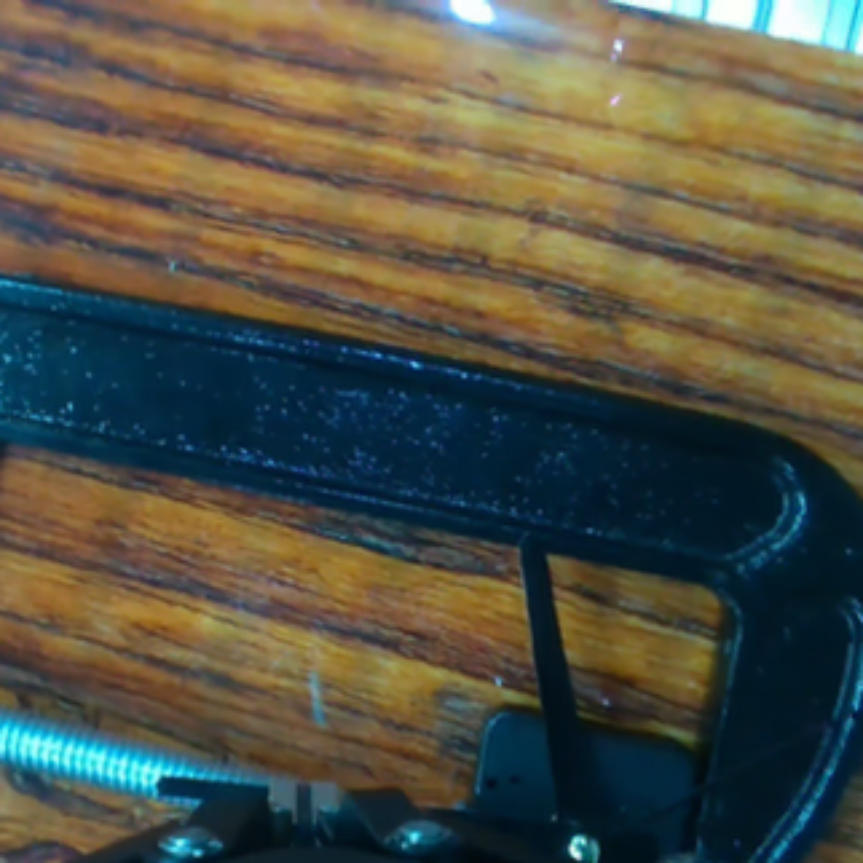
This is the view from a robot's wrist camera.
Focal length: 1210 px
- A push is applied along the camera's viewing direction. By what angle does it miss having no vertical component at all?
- About 88°
